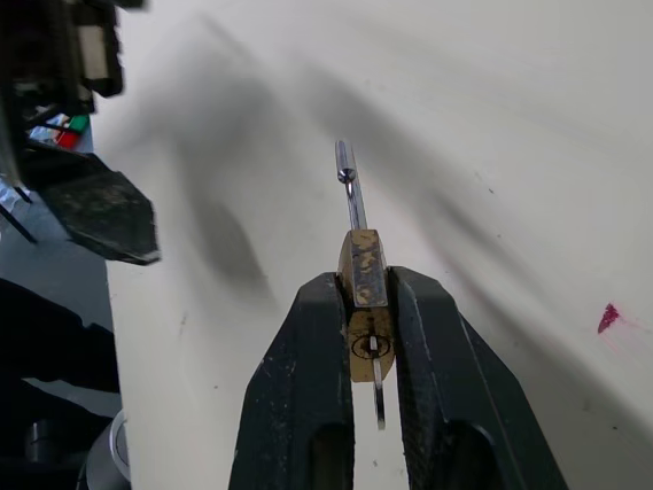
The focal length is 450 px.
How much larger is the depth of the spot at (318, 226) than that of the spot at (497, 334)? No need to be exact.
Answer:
0.05 meters
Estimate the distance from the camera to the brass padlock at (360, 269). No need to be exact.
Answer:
0.09 meters
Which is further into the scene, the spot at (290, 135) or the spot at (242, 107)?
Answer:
the spot at (242, 107)
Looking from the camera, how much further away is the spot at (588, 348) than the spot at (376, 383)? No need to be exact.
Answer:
0.02 meters
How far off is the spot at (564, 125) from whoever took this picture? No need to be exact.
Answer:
0.14 meters
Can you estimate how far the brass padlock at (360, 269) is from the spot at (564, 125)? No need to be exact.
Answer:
0.09 meters
